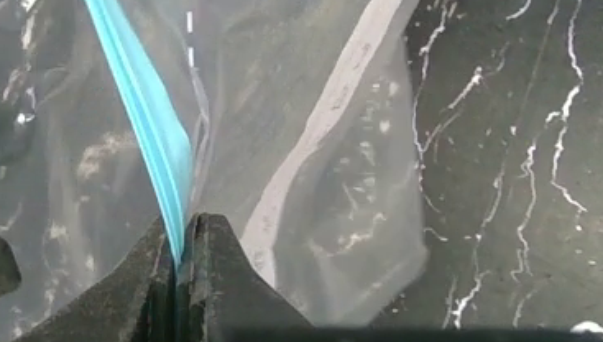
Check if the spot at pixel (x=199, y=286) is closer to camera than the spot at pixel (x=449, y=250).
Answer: Yep.
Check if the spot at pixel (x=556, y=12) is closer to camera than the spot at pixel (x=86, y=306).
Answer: Nope.
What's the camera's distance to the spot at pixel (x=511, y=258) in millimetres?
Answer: 376 millimeters.
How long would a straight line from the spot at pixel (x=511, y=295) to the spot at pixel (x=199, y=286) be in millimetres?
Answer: 299 millimeters.
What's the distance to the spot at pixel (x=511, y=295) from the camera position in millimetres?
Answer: 373 millimeters.
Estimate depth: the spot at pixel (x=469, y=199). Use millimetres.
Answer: 389 millimeters.
